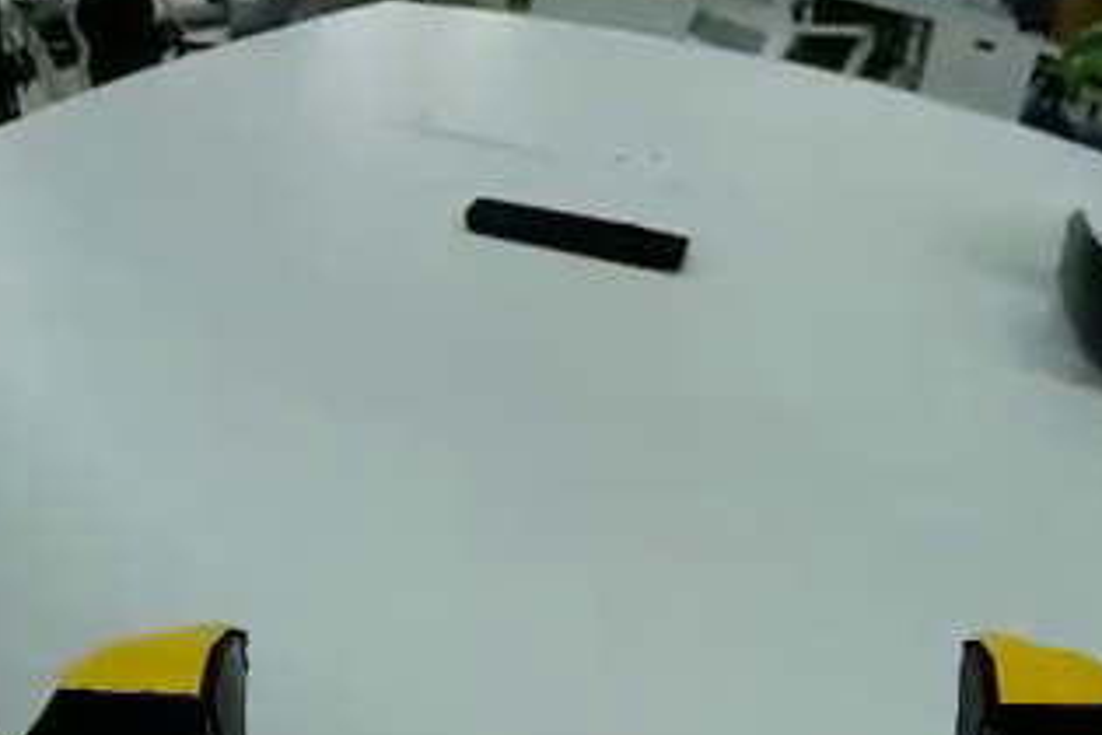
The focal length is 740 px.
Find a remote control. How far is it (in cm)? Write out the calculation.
Pixel: (575, 236)
Edges: (466, 212), (685, 256)
Size in the image = sqrt((685 - 466)**2 + (256 - 212)**2) = 223 px
Real size ~ 15.1 cm
Distance = focal length * real size / size in the image = 740 * 15.1 / 223 = 50.1 cm
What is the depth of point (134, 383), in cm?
32.2
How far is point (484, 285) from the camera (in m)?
0.44
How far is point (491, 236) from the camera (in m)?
0.49
